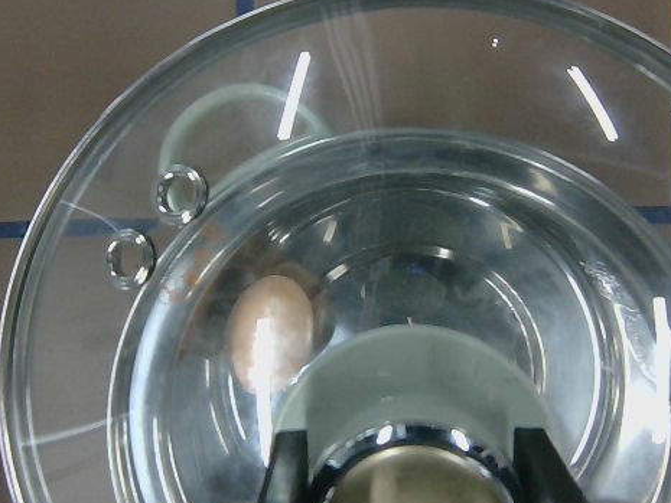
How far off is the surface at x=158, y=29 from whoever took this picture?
It's roughly 37.9 centimetres from the lens.
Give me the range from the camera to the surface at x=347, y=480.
13.3 centimetres, roughly.
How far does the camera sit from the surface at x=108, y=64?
Around 38.5 centimetres.
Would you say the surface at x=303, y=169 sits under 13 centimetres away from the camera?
Nope.
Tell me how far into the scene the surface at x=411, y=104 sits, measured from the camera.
Roughly 34.6 centimetres.
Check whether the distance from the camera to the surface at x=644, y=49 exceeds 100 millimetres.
Yep.
